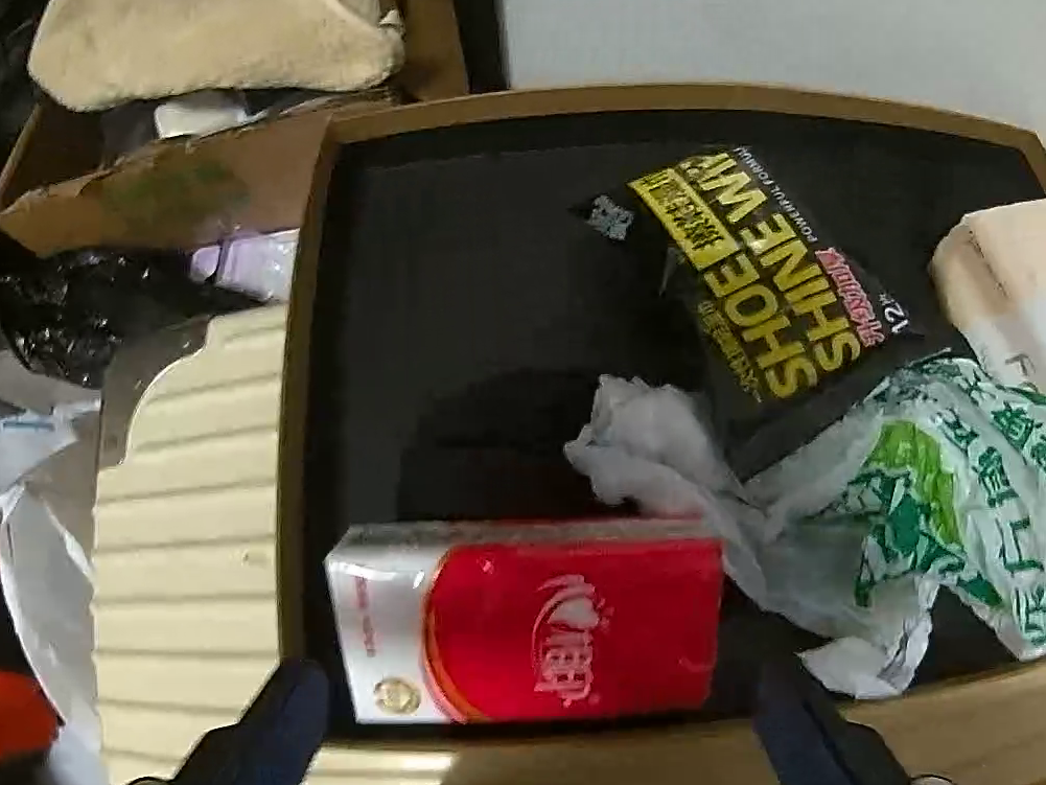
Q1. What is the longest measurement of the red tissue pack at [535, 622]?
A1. 96 millimetres or so.

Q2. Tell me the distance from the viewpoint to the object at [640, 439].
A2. Depth: 175 millimetres.

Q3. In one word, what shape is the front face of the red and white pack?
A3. Rectangular

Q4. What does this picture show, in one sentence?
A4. It shows a close view of a dark, tan-rimmed surface holding a few packaged items and a crumpled plastic bag, with clutter beside it.

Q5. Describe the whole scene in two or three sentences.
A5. A dark surface with a tan rim holds a red and white pack, a crumpled white plastic bag with green printing, and a black shoe shine package with yellow lettering. To the left are a cream ribbed object, a cardboard box and some assorted clutter. Two dark gripper tips show at the bottom edge.

